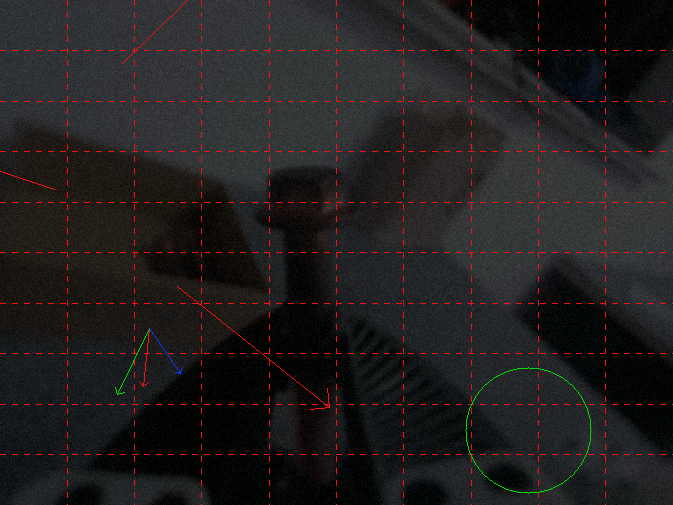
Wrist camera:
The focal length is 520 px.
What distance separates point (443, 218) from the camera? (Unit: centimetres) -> 62.9
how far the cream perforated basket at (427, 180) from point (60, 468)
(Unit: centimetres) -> 44.5
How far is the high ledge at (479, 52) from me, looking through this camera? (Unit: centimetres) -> 54.4
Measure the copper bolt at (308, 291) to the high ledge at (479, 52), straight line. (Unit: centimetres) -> 50.2
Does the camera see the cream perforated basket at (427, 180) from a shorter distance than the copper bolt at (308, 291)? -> no
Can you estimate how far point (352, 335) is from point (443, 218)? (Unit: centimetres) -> 52.8
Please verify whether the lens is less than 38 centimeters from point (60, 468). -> yes
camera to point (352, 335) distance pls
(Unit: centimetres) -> 11.9
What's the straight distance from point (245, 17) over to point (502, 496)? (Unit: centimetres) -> 44.4
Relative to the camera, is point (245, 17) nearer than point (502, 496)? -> no
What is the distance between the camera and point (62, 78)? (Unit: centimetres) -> 40.3
